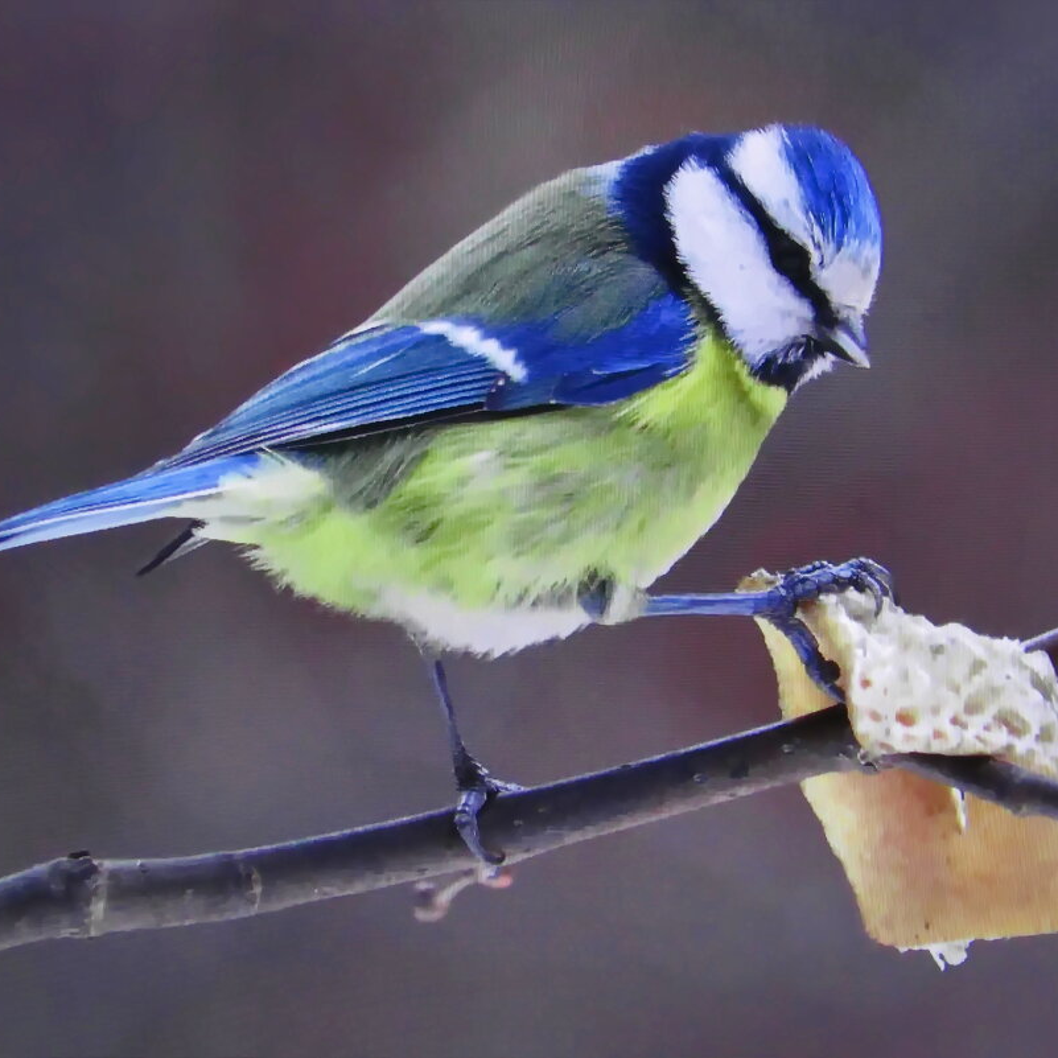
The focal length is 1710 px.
Not the pixel distance, the real one: how far is the blue tit bird near column 539, row 407 from the yellow rind on fat near column 918, row 816? (in m) Round it. Just the number. Answer: 0.06
ok so the spot at column 383, row 176 and the spot at column 919, row 739, which one is further away from the camera in this shot Answer: spot at column 383, row 176
I want to know how far the spot at column 1004, row 551 is from the camera. (in m) Round it. Just the number. Answer: 0.21
Distance of the blue tit bird near column 539, row 407 from camera < 0.087 metres? Answer yes or no. Answer: no
Tell me if the yellow rind on fat near column 918, row 816 is nearer to the camera than 0.4 metres. Answer yes or no. Answer: yes
